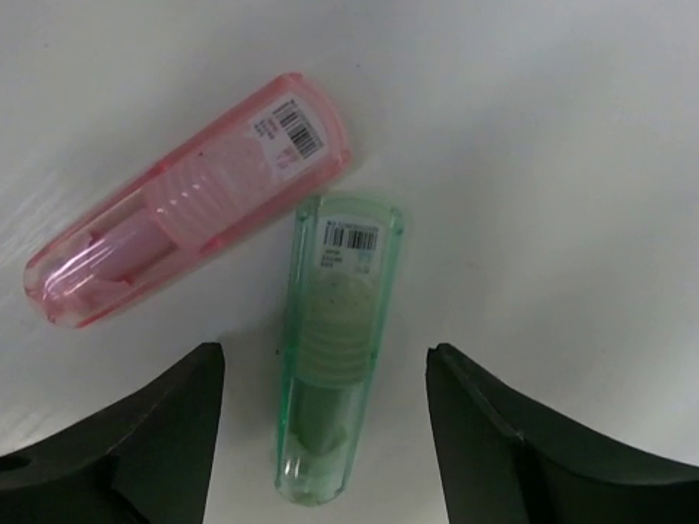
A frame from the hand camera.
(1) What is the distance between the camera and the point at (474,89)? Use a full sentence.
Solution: The point at (474,89) has a depth from the camera of 15.3 cm.
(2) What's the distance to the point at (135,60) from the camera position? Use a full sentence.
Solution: The distance from the camera to the point at (135,60) is 13.4 cm.
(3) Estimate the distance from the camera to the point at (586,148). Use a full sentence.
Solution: Relative to the camera, the point at (586,148) sits at a depth of 16.2 cm.
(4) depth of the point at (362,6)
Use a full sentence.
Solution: The z-distance from the camera to the point at (362,6) is 14.3 cm.
